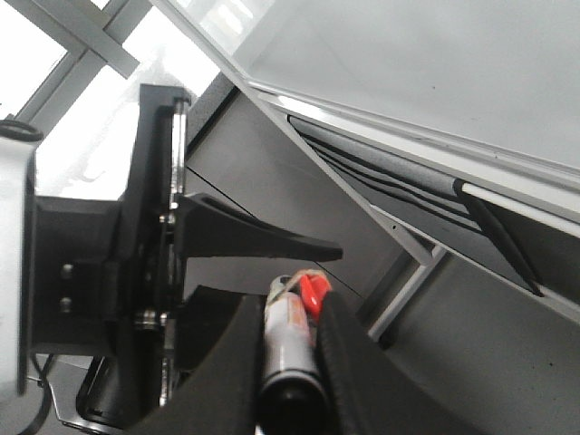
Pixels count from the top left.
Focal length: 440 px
Query: Where along the depth axis is pixel 409,255, counting from the camera? Write numbers in words.
Result: one hundred twenty-four centimetres
Query: Say the depth of pixel 104,345. Write numbers in words.
Result: seventeen centimetres
Query: Depth to pixel 565,148, please. Write numbers in words.
Result: twenty-seven centimetres
